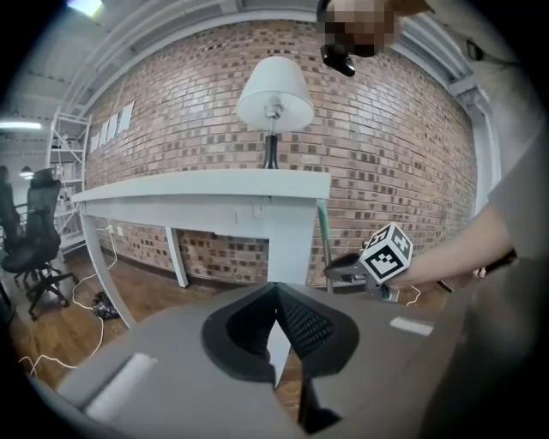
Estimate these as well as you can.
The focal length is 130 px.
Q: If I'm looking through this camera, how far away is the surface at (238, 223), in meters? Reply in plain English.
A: From where the picture was taken, the surface at (238, 223) is about 0.145 meters away.
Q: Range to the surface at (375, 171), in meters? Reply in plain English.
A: Relative to the camera, the surface at (375, 171) sits at a depth of 0.674 meters.
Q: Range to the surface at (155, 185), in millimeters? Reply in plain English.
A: Along the camera's viewing axis, the surface at (155, 185) is 118 millimeters out.
